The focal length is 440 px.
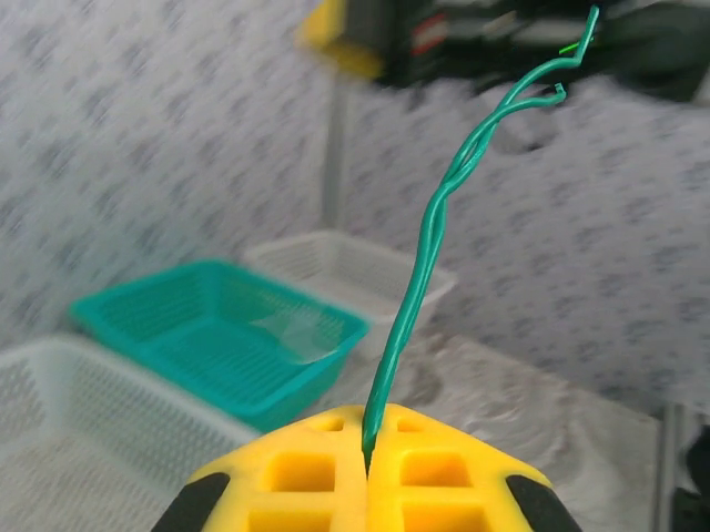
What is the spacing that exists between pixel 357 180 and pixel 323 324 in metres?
0.42

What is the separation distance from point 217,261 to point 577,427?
0.63 meters

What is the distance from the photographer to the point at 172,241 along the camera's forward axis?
719 millimetres

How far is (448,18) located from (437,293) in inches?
20.32

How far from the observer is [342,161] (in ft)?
3.19

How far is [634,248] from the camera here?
27.24 inches

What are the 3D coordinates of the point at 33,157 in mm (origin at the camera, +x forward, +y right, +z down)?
(524, -398, -133)

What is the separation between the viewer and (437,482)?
7.3cm

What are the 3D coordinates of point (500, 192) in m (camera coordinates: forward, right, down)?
(0.794, 0.257, -0.136)

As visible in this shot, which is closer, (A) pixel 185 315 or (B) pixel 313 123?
(A) pixel 185 315

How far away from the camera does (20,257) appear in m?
0.55

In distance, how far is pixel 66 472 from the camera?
1.503 feet

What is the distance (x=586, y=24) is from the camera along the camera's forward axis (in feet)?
0.93

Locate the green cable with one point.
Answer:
(427, 244)

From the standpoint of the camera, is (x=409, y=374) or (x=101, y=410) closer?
(x=101, y=410)

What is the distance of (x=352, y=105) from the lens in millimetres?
934

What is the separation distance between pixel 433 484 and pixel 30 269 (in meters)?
0.66

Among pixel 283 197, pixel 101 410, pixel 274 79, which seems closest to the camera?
pixel 101 410
